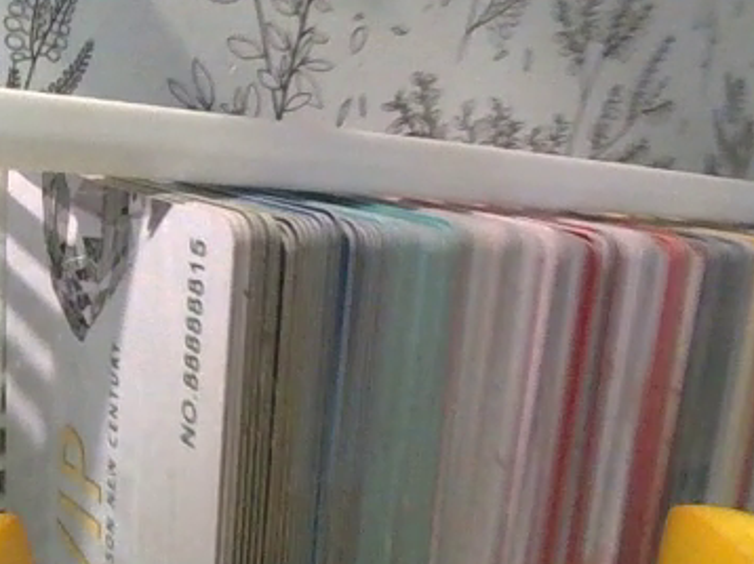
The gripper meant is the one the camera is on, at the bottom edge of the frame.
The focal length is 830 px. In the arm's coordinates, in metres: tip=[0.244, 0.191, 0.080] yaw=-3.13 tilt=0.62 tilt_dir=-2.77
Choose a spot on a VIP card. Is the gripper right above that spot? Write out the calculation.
VIP card: pixel (110, 514)
Going straight down, the gripper lands at: (309, 518)
Error right in the image ≈ -0.018 m
Error up in the image ≈ -0.004 m
Image right, in the arm's axes = (cos(yaw), sin(yaw)) = (cos(-3.13), sin(-3.13)) = (-1.000, -0.012)
Image up, in the arm's axes = (-sin(yaw), cos(yaw)) = (0.012, -1.000)
Move = error right × image right + error up × image up = -0.018 × (-1.000, -0.012) + (-0.004) × (0.012, -1.000) = (0.018, 0.004) m
Goal = tip + move = (0.244, 0.191) + (0.018, 0.004) = (0.262, 0.195) m
Length of the move = √(0.018² + 0.004²) = 0.018 m
Lined up (within 0.02 m)? 0.018 < 0.02, so yes
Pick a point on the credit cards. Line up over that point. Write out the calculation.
Credit cards: pixel (500, 470)
Going straight down, the gripper lands at: (309, 518)
Error right in the image ≈ 0.031 m
Error up in the image ≈ -0.003 m
Image right, in the arm's axes = (cos(yaw), sin(yaw)) = (cos(-3.13), sin(-3.13)) = (-1.000, -0.012)
Image up, in the arm's axes = (-sin(yaw), cos(yaw)) = (0.012, -1.000)
Move = error right × image right + error up × image up = 0.031 × (-1.000, -0.012) + (-0.003) × (0.012, -1.000) = (-0.031, 0.003) m
Goal = tip + move = (0.244, 0.191) + (-0.031, 0.003) = (0.213, 0.194) m
Length of the move = √((-0.031)² + 0.003²) = 0.031 m
Lined up before the move (within 0.02 m)? 0.031 ≥ 0.02, so no
